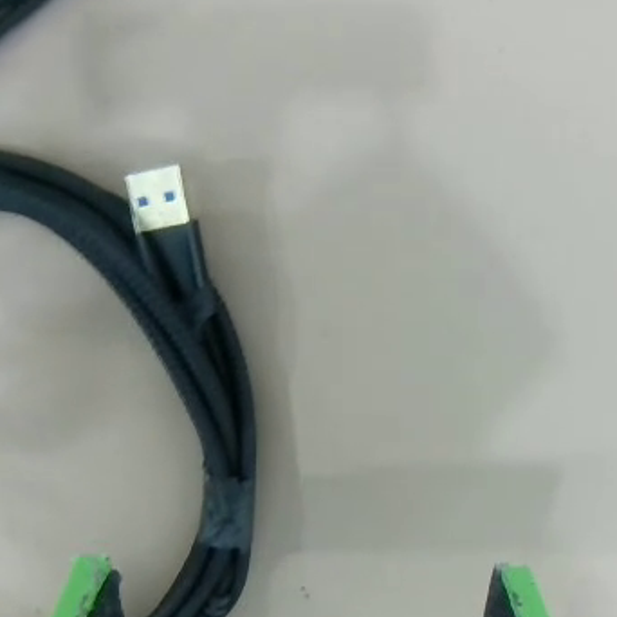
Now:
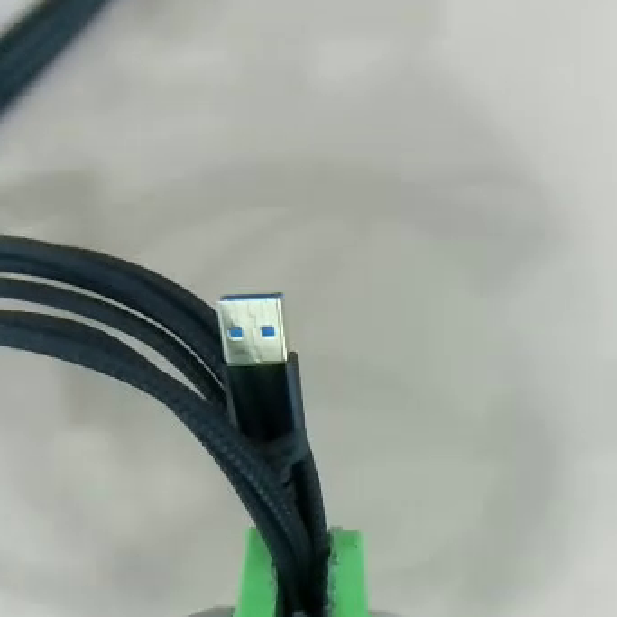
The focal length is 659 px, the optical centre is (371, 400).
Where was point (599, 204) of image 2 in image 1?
out of view
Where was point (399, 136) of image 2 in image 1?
[501, 90]
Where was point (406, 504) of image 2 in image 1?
[474, 546]
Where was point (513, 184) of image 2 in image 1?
out of view
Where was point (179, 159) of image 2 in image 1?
[228, 97]
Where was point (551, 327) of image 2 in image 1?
out of view
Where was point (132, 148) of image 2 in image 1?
[168, 80]
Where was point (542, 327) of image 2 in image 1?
out of view
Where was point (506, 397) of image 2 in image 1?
[600, 417]
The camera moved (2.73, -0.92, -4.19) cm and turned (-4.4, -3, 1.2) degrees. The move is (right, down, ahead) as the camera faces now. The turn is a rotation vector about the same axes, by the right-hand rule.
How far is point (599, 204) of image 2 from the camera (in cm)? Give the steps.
In image 1: out of view, so can't triangulate
Estimated depth: about 18.3 cm
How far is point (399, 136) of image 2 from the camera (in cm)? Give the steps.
In image 1: (501, 90)
Lens distortion: too large to triangulate
Estimated depth: about 17.2 cm
